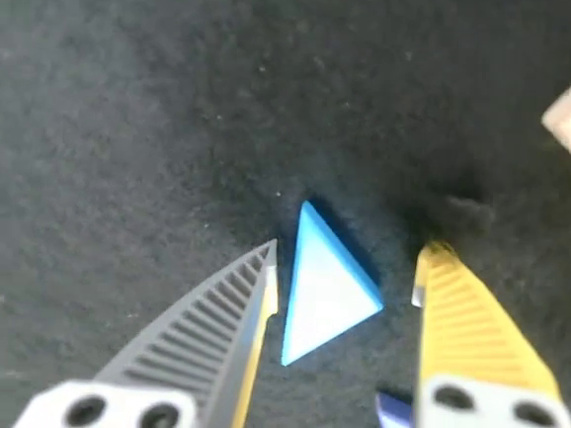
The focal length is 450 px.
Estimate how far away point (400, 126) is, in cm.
9.8
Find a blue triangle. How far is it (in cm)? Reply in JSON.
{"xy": [326, 285], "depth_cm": 11.5}
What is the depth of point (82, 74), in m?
0.096
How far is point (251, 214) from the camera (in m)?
0.108
